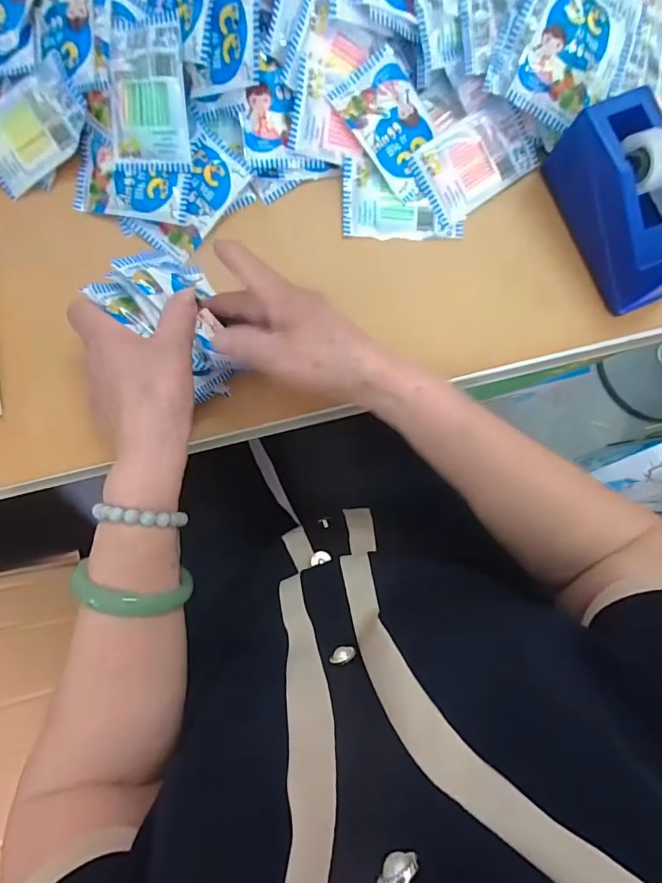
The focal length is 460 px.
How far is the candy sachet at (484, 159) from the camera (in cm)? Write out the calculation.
Endpoints: (426, 198), (532, 125)
True span: about 10.9 cm
Apparent span = sqrt((532 - 426)^2 + (198 - 125)^2) = 129 px
Depth = focal length * true span / apparent span = 460 * 10.9 / 129 = 38.9 cm
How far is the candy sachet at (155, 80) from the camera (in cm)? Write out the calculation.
Endpoints: (153, 10), (167, 171)
True span: about 12.6 cm
Apparent span = sqrt((167 - 153)^2 + (171 - 10)^2) = 162 px
Depth = focal length * true span / apparent span = 460 * 12.6 / 162 = 35.8 cm
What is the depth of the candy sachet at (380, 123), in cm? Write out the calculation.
Endpoints: (341, 82), (422, 198)
True span: about 11.8 cm
Apparent span = sqrt((422 - 341)^2 + (198 - 82)^2) = 141 px
Depth = focal length * true span / apparent span = 460 * 11.8 / 141 = 38.5 cm
